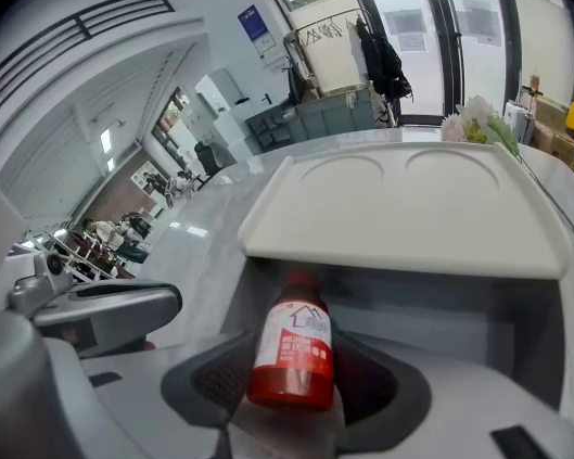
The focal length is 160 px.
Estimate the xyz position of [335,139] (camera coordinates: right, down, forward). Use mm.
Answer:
(123, -235, 393)

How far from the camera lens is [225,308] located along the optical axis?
0.616ft

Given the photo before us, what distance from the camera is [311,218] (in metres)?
0.128

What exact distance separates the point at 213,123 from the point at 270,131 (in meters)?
0.977

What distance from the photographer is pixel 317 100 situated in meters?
1.597

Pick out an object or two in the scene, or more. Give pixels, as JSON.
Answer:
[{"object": "small bottle", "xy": [293, 348]}]

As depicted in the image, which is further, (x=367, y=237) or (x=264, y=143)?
(x=264, y=143)

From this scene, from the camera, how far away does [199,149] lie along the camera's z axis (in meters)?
2.817

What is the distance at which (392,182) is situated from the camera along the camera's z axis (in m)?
0.117

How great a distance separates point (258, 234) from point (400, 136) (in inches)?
15.03

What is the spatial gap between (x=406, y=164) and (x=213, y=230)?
349 mm

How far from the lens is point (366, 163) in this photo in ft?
0.477

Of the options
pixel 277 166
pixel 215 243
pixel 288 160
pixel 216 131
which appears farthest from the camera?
pixel 216 131

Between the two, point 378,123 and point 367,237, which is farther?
point 378,123

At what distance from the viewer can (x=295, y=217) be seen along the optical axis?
5.39 inches

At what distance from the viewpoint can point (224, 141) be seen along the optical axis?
2.682 meters

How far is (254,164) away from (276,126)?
236.8cm

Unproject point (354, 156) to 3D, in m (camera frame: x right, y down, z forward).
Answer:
(0.069, -0.077, 0.159)
